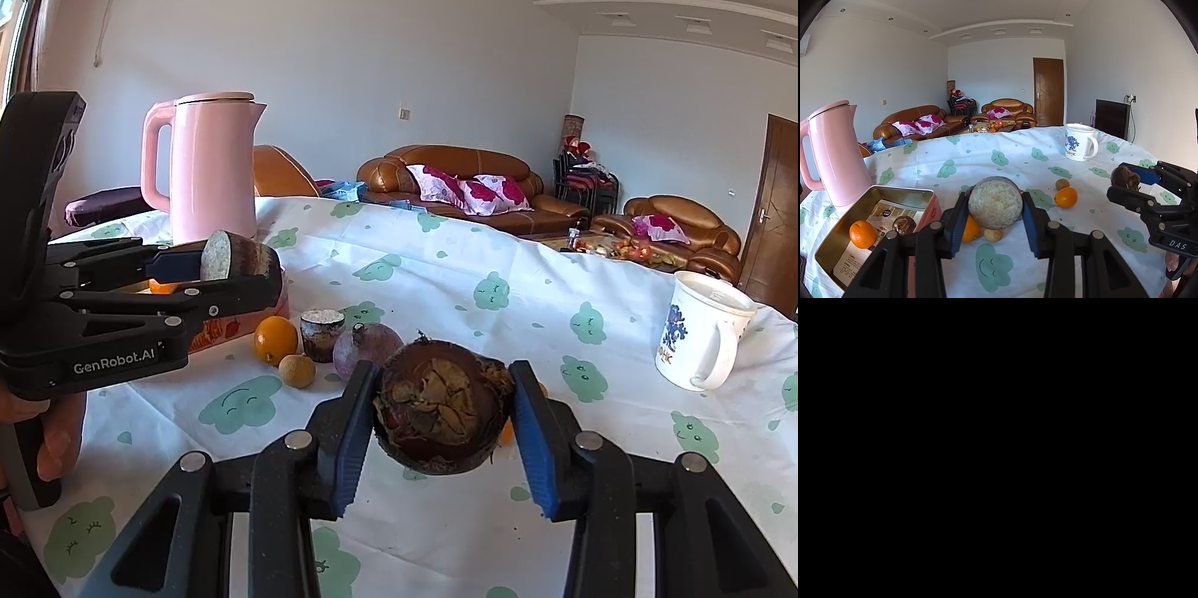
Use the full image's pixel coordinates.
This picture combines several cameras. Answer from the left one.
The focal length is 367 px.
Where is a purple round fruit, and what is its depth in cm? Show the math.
Pixel: (370, 350)
Edge pixels: (332, 359), (395, 332)
Apparent span = sqrt((395 - 332)^2 + (359 - 332)^2) = 69 px
True span ≈ 4.8 cm
Distance from the camera = focal length * true span / apparent span = 367 * 4.8 / 69 = 25.5 cm
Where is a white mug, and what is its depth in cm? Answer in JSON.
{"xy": [704, 335], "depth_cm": 26.4}
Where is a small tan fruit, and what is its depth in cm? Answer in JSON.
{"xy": [296, 371], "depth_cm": 23.4}
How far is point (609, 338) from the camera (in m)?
0.37
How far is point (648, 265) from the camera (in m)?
1.88
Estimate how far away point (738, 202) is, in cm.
289.9
